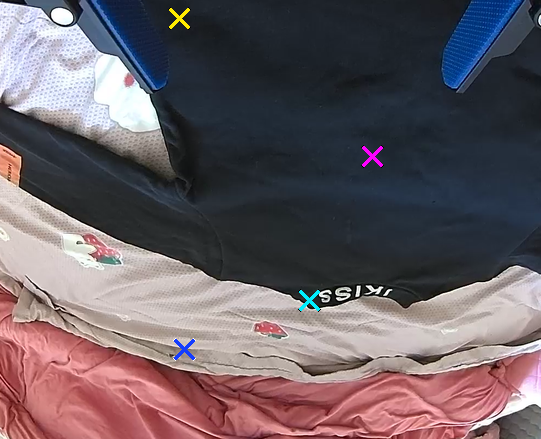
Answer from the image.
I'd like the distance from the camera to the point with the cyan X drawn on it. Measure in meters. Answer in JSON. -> {"value_m": 0.439}
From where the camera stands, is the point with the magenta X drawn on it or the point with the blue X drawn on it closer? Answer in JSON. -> {"value": "point with the magenta X drawn on it"}
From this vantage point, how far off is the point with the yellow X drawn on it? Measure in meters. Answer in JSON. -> {"value_m": 0.203}
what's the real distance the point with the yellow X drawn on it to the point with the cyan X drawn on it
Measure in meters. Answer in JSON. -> {"value_m": 0.364}
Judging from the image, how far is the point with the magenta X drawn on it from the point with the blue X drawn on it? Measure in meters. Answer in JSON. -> {"value_m": 0.526}
